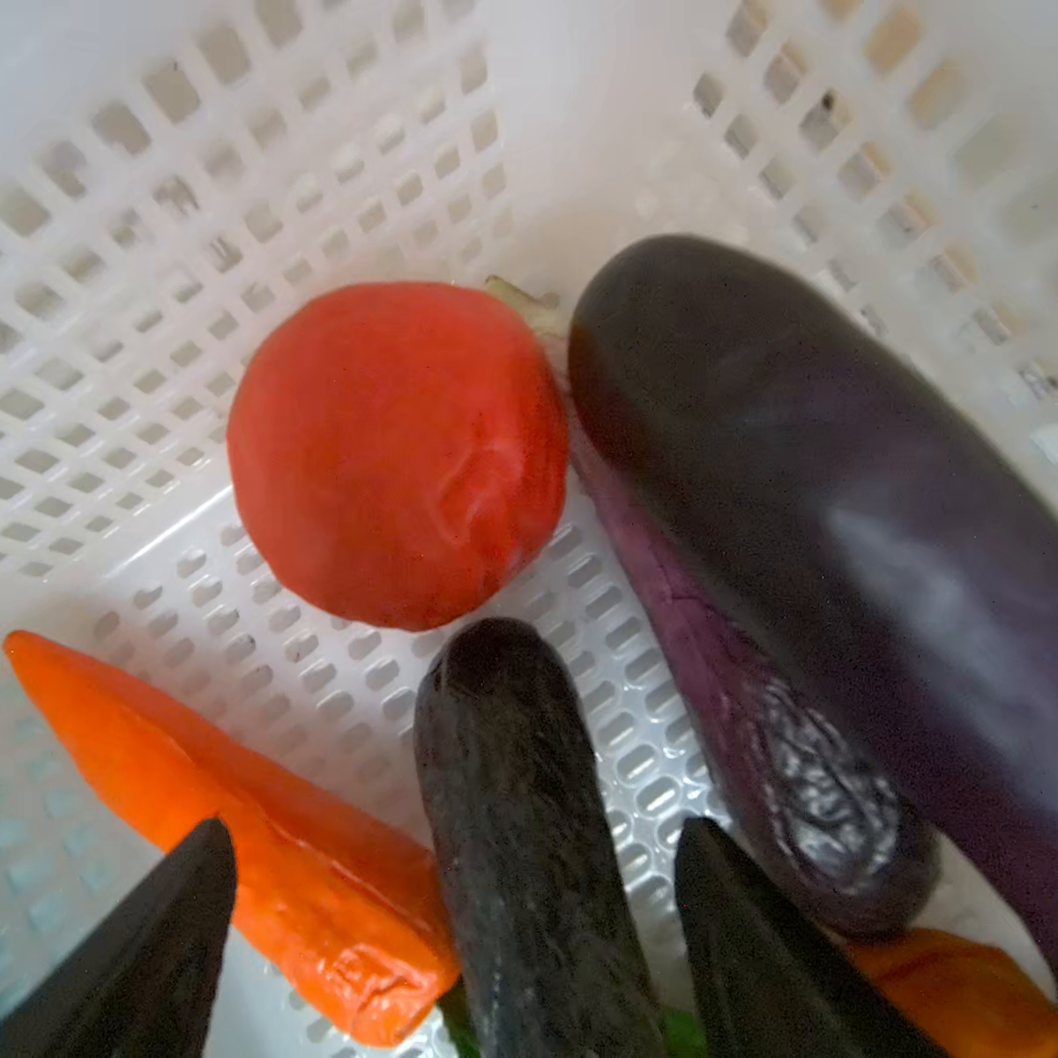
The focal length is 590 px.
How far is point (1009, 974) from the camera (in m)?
0.12
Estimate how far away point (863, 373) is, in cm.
8.5
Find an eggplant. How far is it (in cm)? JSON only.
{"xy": [857, 526], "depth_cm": 8.6}
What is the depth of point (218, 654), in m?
0.17
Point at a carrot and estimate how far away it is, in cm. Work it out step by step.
Location: (340, 897)
Opposite edges: (99, 662), (439, 997)
Span in pixels = sqrt((439 - 99)^2 + (997 - 662)^2) = 477 px
Real span: about 11.5 cm
Depth = focal length * real span / span in pixels = 590 * 11.5 / 477 = 14.2 cm
